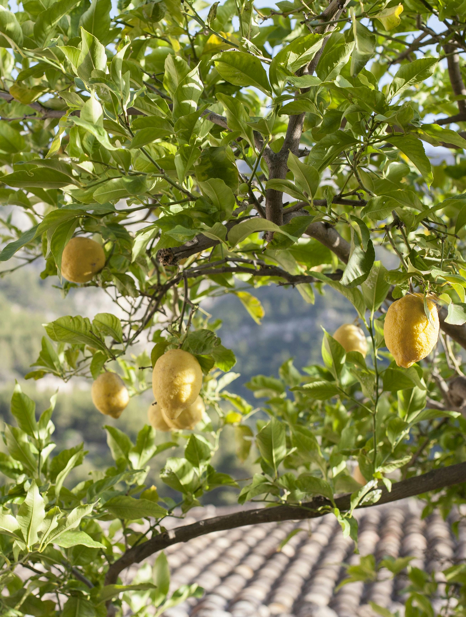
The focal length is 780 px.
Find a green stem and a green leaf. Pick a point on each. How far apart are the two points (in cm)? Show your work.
Green stem: pixel (376, 390), depth ≈ 113.7 cm
Green leaf: pixel (31, 514), depth ≈ 95.4 cm
Gap across the image ≈ 47.7 cm
Depth gap = 113.7 - 95.4 = 18.3 cm
Total distance = √(gap across the image² + depth gap²) = √(47.7² + 18.3²) = 51.1 cm
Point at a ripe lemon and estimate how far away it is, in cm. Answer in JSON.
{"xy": [410, 329], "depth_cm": 92.3}
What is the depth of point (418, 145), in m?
0.84
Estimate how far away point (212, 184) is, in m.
0.84
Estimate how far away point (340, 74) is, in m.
0.89
